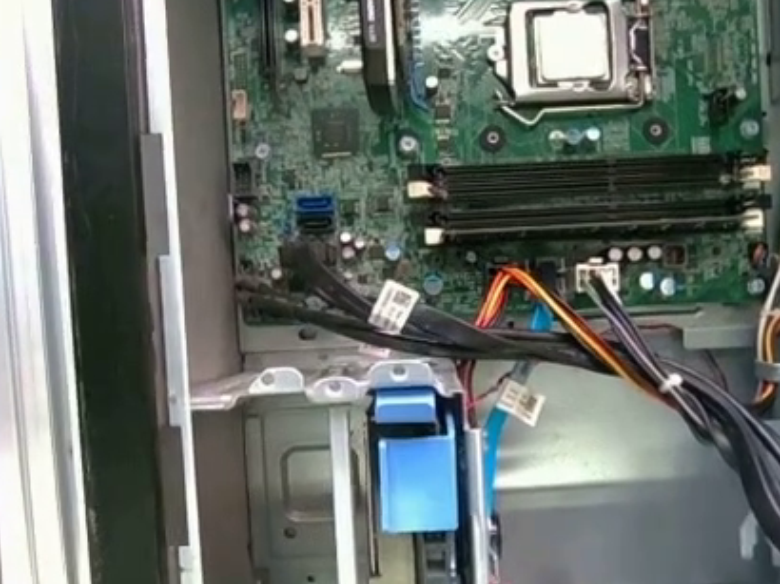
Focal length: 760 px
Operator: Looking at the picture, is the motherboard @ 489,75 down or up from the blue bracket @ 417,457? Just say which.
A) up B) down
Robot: A
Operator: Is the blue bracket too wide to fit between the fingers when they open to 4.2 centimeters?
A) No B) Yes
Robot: A
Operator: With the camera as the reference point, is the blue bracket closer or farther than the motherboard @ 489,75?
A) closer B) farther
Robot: A
